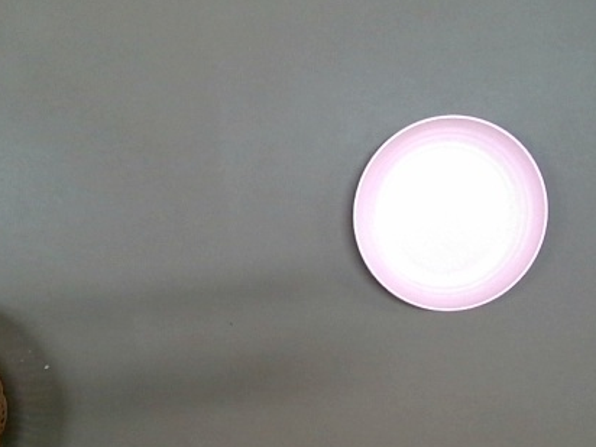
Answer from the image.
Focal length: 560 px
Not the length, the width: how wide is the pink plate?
198 mm or so.
